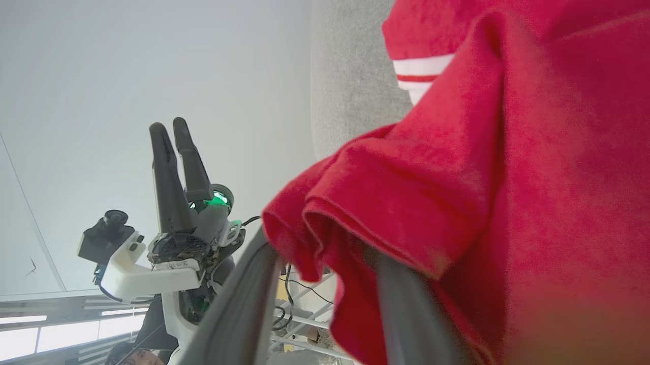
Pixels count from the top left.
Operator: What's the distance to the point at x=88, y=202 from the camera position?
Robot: 645mm
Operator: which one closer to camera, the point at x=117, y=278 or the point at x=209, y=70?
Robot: The point at x=117, y=278
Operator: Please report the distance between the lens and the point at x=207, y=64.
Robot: 648mm
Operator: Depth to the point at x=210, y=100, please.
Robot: 662mm
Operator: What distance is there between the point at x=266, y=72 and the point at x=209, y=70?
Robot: 150mm
